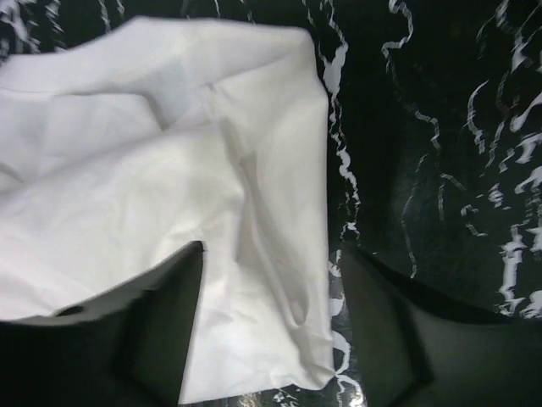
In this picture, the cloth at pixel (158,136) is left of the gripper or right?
left
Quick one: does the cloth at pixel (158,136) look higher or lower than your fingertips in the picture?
higher
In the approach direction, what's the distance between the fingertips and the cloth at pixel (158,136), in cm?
approx. 7.5 centimeters
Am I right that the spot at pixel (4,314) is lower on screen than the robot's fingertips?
yes
